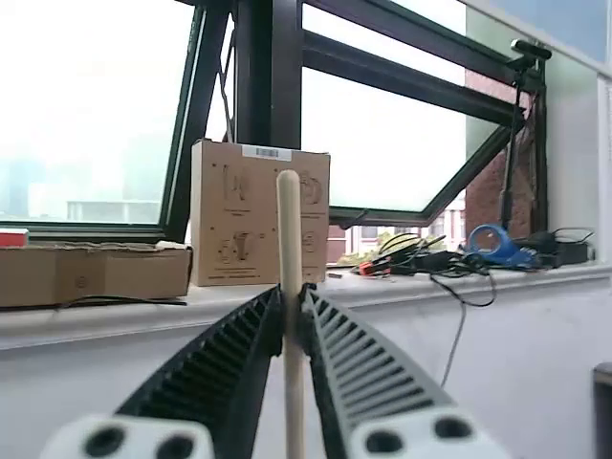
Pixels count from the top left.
Q1. Which is farther from the spot the photo was taken from, the spot at pixel (x=217, y=73) or the spot at pixel (x=100, y=382)?
A1. The spot at pixel (x=217, y=73).

Q2. Which is farther from the spot the photo was taken from, the spot at pixel (x=401, y=319) or the spot at pixel (x=516, y=344)?
A2. The spot at pixel (x=516, y=344).

Q3. Which is farther from the spot the photo was taken from, the spot at pixel (x=469, y=87) or the spot at pixel (x=21, y=170)?
A3. The spot at pixel (x=469, y=87).

Q4. How far does the spot at pixel (x=75, y=181) lie from the point of view of this shot? (Unit: inches)
A4. Around 32.3 in.

Q5. What's the spatial distance between the spot at pixel (x=401, y=319) and the spot at pixel (x=516, y=344)? (Unit: inches)
A5. Around 12.6 in.

Q6. How far is it from the spot at pixel (x=217, y=73) over to the spot at pixel (x=75, y=181)? (Unit: inches)
A6. Around 13.4 in.

